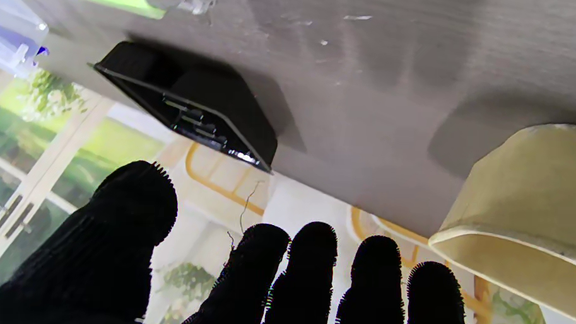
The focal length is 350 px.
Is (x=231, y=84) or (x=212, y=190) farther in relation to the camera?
(x=212, y=190)

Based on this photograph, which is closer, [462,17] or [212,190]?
[462,17]

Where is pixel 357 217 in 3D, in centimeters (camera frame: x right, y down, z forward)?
(8.9, 7.3, 45.7)

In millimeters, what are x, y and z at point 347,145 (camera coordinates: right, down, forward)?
(48, -13, 286)

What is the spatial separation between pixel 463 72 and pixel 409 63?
0.90 inches

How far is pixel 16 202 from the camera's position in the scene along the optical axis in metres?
0.561

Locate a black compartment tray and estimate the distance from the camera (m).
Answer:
(192, 103), 0.257 m

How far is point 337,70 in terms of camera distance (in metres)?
0.194

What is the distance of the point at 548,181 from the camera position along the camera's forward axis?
140 mm

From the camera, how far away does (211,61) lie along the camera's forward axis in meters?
0.265

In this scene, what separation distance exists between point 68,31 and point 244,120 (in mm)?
260

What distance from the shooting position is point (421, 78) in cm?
16.6

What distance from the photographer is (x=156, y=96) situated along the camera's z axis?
1.110 feet

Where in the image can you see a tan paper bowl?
[571, 202]

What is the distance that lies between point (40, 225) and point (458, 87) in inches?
24.87

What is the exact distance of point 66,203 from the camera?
1.797 ft

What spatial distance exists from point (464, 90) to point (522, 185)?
47mm

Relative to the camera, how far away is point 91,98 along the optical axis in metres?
0.625

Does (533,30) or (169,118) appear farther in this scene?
(169,118)
